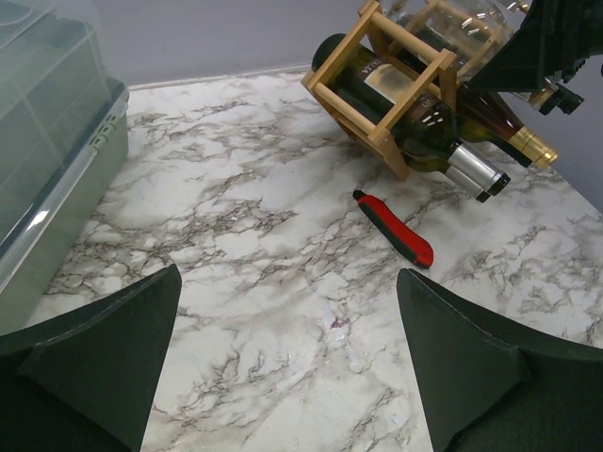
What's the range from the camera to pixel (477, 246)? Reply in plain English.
The depth of pixel (477, 246) is 573 millimetres.
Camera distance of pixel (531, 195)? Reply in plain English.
The range from the camera to pixel (531, 195) is 674 millimetres.
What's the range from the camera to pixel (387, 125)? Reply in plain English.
From where the picture was taken, pixel (387, 125) is about 414 millimetres away.
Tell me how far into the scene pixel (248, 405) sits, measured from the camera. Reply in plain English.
The camera's distance to pixel (248, 405) comes out to 381 millimetres.
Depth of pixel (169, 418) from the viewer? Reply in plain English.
Looking through the camera, pixel (169, 418) is about 360 millimetres away.
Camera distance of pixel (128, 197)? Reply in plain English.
Seen from the camera, pixel (128, 197) lies at a depth of 496 millimetres.
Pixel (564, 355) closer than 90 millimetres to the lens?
yes
